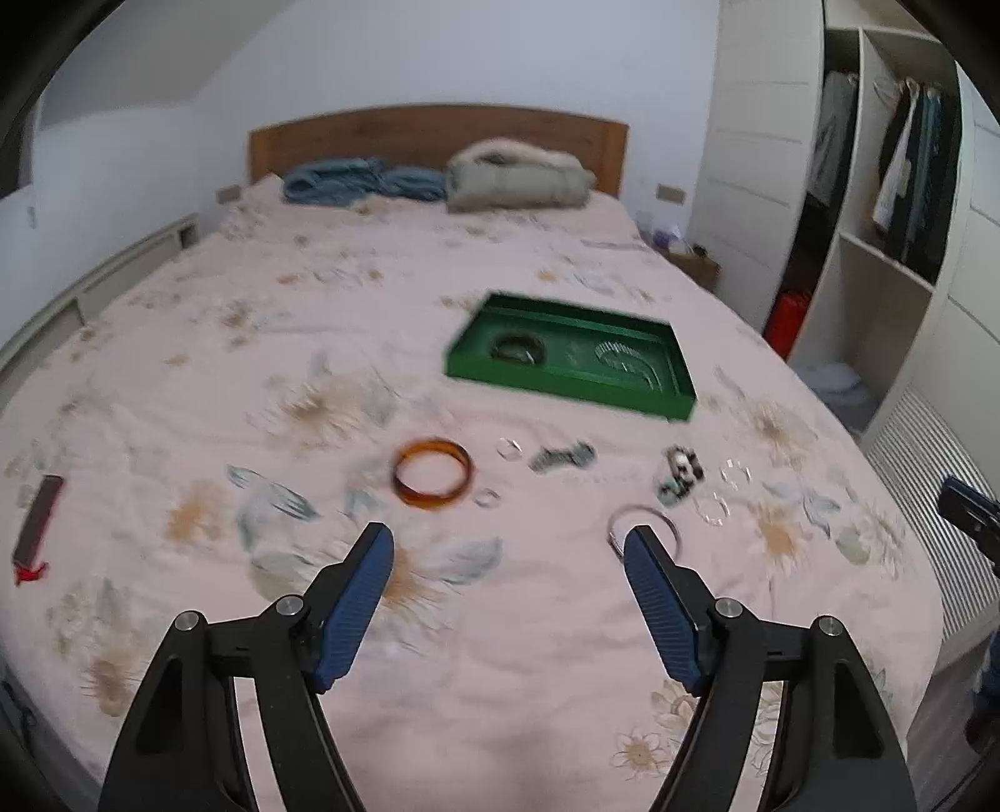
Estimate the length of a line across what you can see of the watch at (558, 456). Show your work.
Real size ~ 6.4 cm
Edges: (532, 459), (595, 454)
Size in the image = sqrt((595 - 532)**2 + (459 - 454)**2) = 63 px
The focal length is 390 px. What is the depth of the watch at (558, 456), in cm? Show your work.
Distance = focal length * real size / size in the image = 390 * 6.4 / 63 = 39.6 cm
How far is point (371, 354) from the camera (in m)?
0.475
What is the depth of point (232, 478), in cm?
29.7
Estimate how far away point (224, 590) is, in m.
0.216
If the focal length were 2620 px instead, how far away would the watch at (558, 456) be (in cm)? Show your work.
Distance = focal length * real size / size in the image = 2620 * 6.4 / 63 = 266.2 cm
